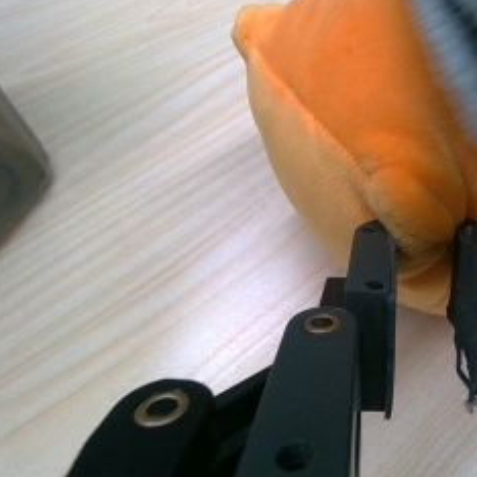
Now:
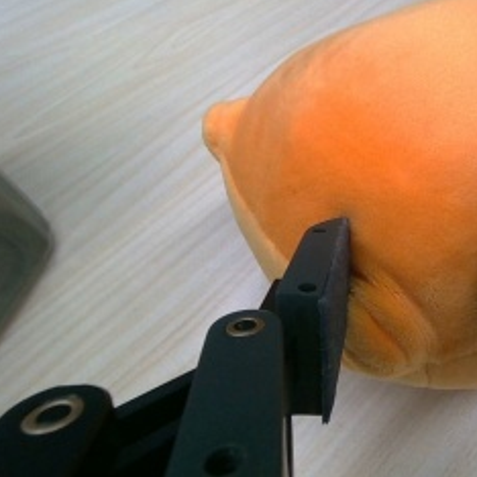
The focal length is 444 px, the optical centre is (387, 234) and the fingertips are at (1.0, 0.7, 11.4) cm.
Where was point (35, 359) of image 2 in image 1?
[21, 285]
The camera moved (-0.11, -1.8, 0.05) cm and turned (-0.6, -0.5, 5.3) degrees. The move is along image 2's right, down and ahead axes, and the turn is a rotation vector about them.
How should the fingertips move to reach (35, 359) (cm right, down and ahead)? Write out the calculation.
Same point in image 1: (21, 285)
Lens distortion: small
Without the rotation = (21, 285) rotated by (0.6, 0.5, -5.3) degrees = (34, 313)
Shift in y = 313 − 359 = -46 px
Pixels from centre = 313 − 234 = 79 px
Depth = (focal length × move down − pixels from centre × move ahead) ÷ shift = (444 × (-1.8) − 79 × 0.05) ÷ (-46) = (-799.2 − 3.95) ÷ (-46) = -803.15 ÷ (-46) = 17.5 cm
Right of the camera = (x − centre x) × depth ÷ focal length = (35 − 387) × 17.5 ÷ 444 = -13.9 cm
Down from the camera = (y − centre y) × depth ÷ focal length = (359 − 234) × 17.5 ÷ 444 = 4.9 cm
Offset = (right, down, depth) − fingertips = (-13.9, 4.9, 17.5) − (1.0, 0.7, 11.4) = (-14.9, 4.2, 6.1) cm
Would closing now pinch that exact spot? no
